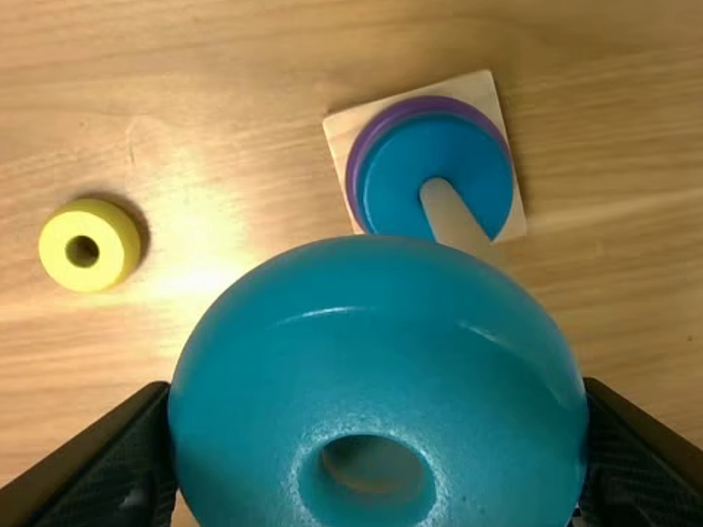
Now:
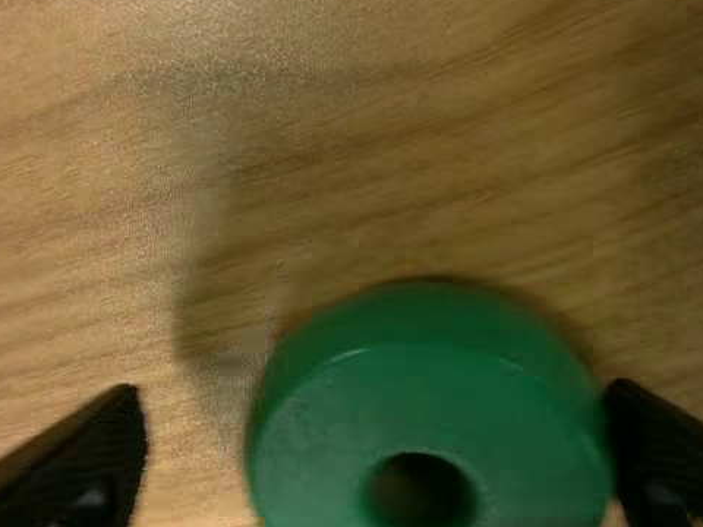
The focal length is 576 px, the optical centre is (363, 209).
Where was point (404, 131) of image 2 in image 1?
out of view
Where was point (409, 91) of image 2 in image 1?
out of view
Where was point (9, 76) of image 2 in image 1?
out of view
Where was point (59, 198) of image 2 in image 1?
out of view
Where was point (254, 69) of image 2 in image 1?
out of view
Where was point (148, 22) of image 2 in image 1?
out of view
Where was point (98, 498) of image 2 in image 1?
on the gripper
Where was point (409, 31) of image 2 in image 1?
out of view
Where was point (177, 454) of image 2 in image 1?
out of view
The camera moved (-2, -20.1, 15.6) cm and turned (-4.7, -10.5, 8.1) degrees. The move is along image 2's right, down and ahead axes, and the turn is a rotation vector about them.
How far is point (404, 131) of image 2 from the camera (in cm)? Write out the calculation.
Same point in image 1: out of view, so can't triangulate
Estimated depth: about 8.6 cm
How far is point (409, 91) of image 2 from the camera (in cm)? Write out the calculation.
Same point in image 1: out of view, so can't triangulate
Estimated depth: about 8.4 cm
